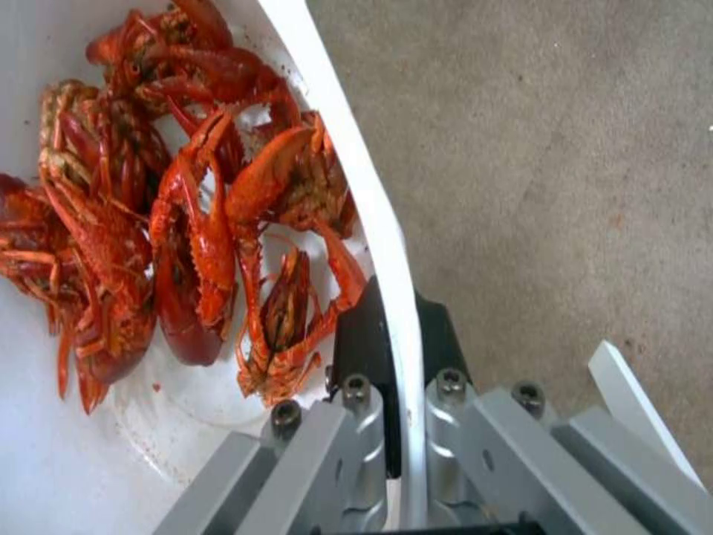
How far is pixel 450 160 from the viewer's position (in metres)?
0.655

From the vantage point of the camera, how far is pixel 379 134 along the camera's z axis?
26.60 inches

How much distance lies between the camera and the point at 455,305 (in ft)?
2.272

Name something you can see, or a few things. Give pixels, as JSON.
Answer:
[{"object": "container", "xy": [371, 200]}]

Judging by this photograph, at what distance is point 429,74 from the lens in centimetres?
63.7

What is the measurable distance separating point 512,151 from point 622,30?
20.4cm

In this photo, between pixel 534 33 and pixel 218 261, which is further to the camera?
pixel 534 33

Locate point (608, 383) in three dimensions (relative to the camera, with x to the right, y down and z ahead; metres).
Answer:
(0.398, 0.135, 0.562)

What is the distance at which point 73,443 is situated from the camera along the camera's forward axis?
0.656 ft

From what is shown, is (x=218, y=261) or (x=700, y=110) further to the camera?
(x=700, y=110)

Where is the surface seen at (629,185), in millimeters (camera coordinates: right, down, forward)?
(463, -107, 602)

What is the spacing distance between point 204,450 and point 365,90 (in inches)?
22.66

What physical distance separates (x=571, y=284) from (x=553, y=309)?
0.044 meters

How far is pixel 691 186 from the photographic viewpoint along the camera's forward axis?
23.14 inches

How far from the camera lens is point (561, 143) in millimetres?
607

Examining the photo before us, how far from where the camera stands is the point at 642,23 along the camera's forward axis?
552mm

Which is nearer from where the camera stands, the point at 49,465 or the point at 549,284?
the point at 49,465

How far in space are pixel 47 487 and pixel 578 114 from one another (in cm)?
72.7
